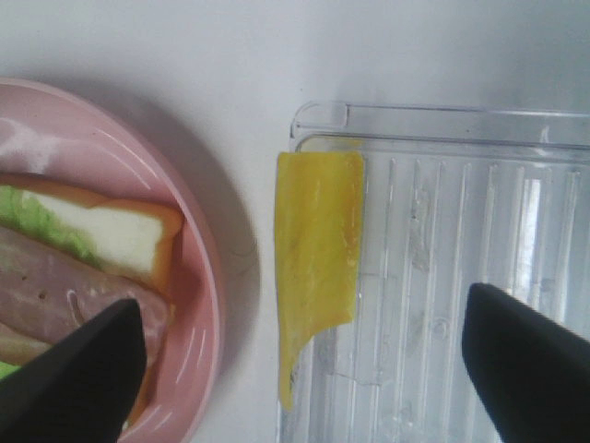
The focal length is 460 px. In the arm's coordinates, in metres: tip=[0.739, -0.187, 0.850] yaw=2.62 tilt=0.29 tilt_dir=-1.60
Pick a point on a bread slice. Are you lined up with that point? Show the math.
Bread slice: at (123, 237)
Spot straight below the gripper: (313, 269)
Error right in the picture ≈ -0.088 m
Error up in the picture ≈ 0.006 m
Picture right, in the arm's axes = (cos(yaw), sin(yaw)) = (cos(2.62), sin(2.62)) = (-0.867, 0.498)
Picture up, in the arm's axes = (-sin(yaw), cos(yaw)) = (-0.498, -0.867)
Move = error right · picture right + error up · picture up = -0.088 · (-0.867, 0.498) + 0.006 · (-0.498, -0.867) = (0.073, -0.049) m
Target = tip + move = (0.739, -0.187) + (0.073, -0.049) = (0.812, -0.236) m
Distance to move = √(0.073² + (-0.049)²) = 0.088 m
Lined up (within 0.02 m)? 0.088 ≥ 0.02, so no
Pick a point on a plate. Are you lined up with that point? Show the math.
Plate: at (56, 136)
Spot straight below the gripper: (313, 269)
Error right in the picture ≈ -0.129 m
Error up in the picture ≈ 0.052 m
Picture right, in the arm's axes = (cos(yaw), sin(yaw)) = (cos(2.62), sin(2.62)) = (-0.867, 0.498)
Picture up, in the arm's axes = (-sin(yaw), cos(yaw)) = (-0.498, -0.867)
Move = error right · picture right + error up · picture up = -0.129 · (-0.867, 0.498) + 0.052 · (-0.498, -0.867) = (0.086, -0.109) m
Target = tip + move = (0.739, -0.187) + (0.086, -0.109) = (0.825, -0.296) m
Distance to move = √(0.086² + (-0.109)²) = 0.139 m
Lined up (within 0.02 m)? 0.139 ≥ 0.02, so no
